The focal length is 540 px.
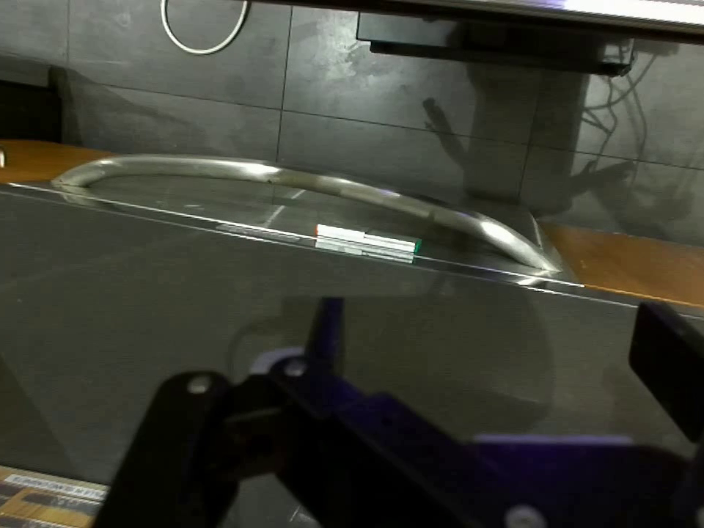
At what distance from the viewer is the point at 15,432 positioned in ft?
1.909

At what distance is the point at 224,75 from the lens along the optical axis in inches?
55.25

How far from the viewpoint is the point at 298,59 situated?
134.9 cm

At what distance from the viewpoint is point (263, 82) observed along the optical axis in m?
1.382

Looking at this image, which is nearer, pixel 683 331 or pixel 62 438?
pixel 683 331

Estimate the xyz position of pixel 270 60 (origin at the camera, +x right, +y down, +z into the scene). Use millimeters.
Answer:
(-201, -511, 1367)

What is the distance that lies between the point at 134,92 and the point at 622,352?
1.422 meters

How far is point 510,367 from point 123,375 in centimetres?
36.5

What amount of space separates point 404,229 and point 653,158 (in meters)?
0.938

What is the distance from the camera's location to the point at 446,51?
1.063 meters

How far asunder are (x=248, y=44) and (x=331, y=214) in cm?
97.3

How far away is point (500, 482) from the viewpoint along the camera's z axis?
7.4 cm

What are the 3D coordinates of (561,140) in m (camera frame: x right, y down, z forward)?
(0.494, -0.292, 1.236)

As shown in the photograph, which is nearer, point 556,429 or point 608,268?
point 556,429

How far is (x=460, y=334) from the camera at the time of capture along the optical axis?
44.1cm

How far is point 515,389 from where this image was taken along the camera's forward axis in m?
0.439

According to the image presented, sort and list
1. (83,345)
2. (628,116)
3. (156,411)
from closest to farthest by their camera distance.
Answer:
(156,411)
(83,345)
(628,116)

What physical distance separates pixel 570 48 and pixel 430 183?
0.451 m

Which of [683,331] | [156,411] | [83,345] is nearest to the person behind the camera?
[156,411]

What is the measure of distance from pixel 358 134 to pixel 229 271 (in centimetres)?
93.0

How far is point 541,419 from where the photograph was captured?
0.439m

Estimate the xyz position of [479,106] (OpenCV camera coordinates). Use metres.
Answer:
(0.305, -0.377, 1.267)

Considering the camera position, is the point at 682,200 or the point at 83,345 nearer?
the point at 83,345
